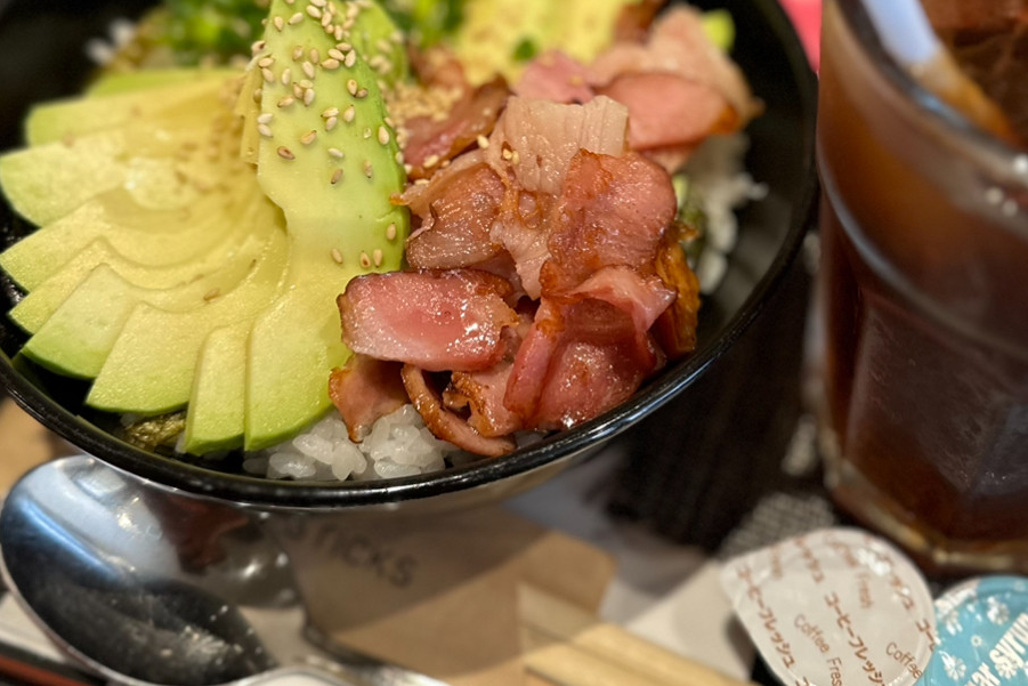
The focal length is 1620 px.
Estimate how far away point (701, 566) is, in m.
0.31
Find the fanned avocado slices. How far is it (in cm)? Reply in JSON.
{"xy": [216, 220], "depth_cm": 31.6}
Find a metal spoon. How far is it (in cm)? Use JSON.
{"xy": [257, 628], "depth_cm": 29.3}
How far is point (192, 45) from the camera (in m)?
0.36
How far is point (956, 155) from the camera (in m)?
0.24
